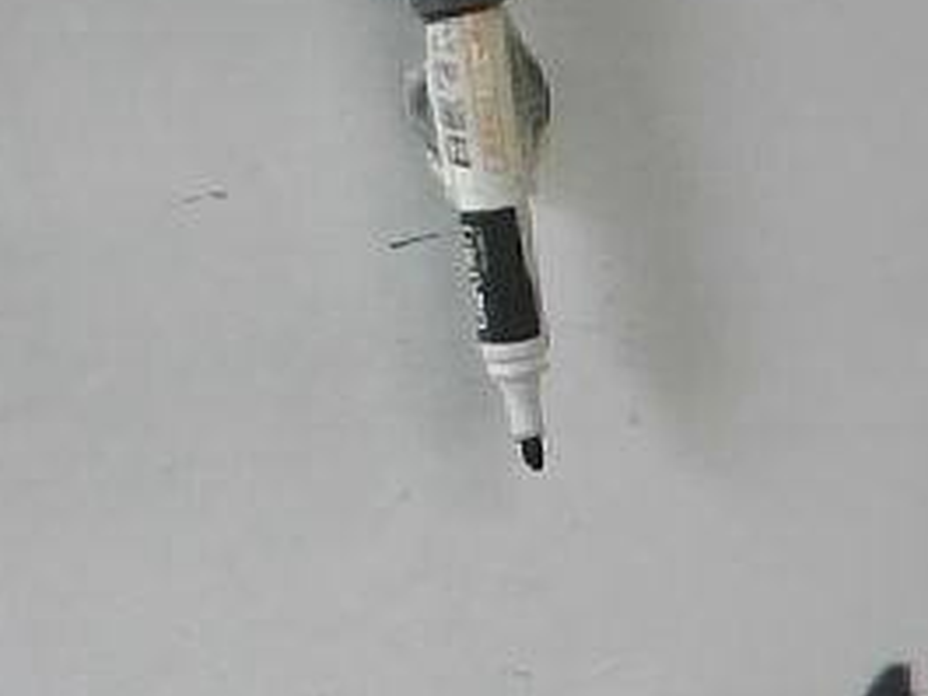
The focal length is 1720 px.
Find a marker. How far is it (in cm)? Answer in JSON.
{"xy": [481, 82], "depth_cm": 34.4}
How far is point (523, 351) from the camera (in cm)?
36.1
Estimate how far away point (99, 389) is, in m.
0.378
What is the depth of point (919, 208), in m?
0.394
